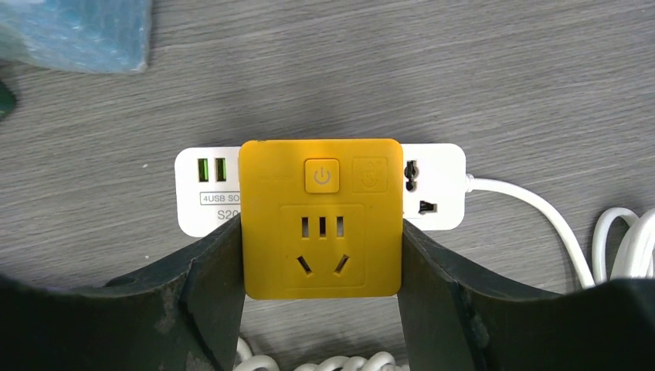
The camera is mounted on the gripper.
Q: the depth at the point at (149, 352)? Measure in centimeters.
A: 6.4 centimeters
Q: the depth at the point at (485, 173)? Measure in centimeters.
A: 21.8 centimeters
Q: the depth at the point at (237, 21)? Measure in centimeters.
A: 20.1 centimeters
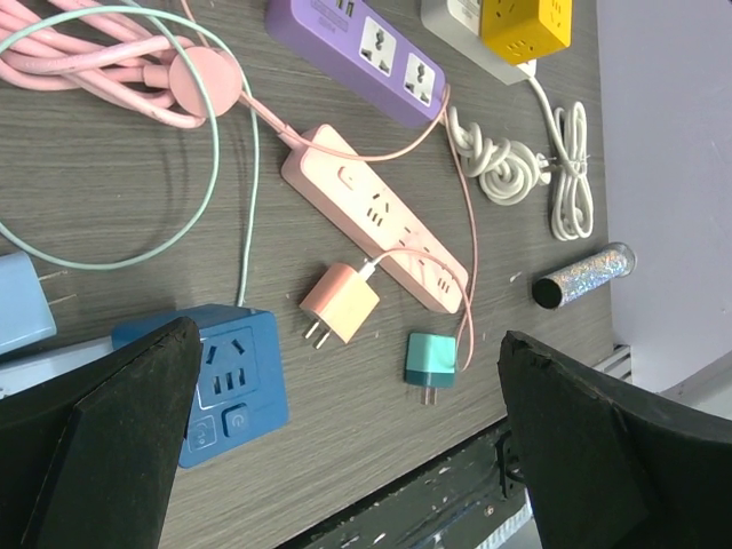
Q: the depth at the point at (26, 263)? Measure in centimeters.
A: 22.0 centimeters
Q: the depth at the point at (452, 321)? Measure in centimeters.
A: 48.3 centimeters
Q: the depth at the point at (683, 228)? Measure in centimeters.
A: 73.2 centimeters
